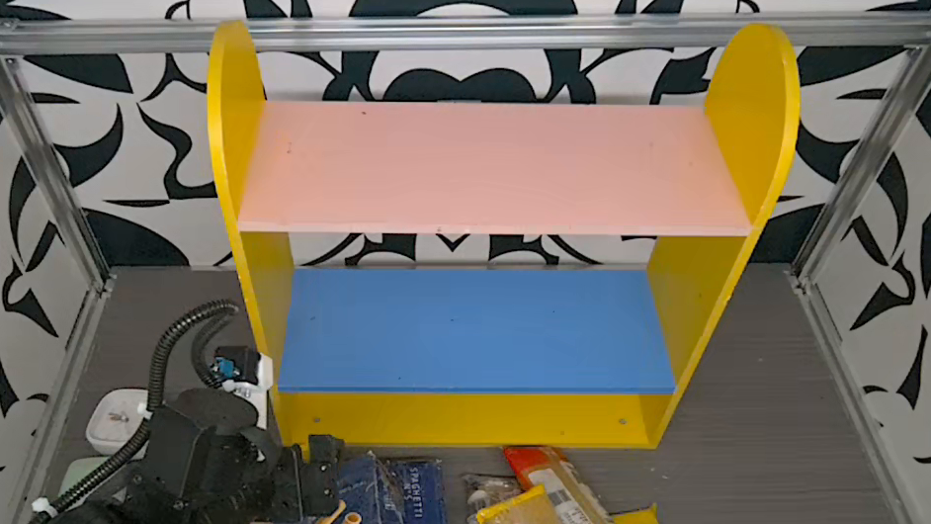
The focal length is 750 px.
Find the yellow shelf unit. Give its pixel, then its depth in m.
(492, 275), 1.267 m
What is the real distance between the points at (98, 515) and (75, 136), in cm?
77.4
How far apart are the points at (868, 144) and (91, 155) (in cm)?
112.8
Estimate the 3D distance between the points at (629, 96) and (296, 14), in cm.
46.2
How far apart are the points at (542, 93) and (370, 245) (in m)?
0.37
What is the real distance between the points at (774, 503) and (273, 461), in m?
0.67
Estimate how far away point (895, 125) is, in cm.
103.2
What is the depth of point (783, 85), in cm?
64.6
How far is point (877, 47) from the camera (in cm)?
98.6
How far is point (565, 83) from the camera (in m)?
1.03
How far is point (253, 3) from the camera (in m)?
0.94
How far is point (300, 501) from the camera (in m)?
0.61
